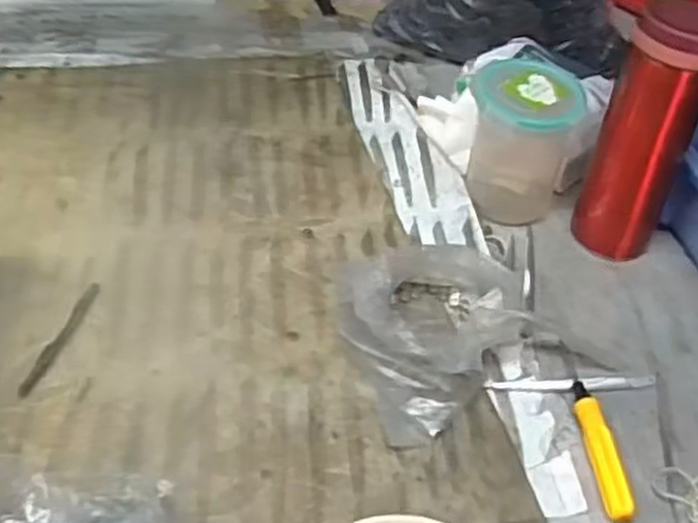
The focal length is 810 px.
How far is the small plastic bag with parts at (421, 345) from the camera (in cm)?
49.6
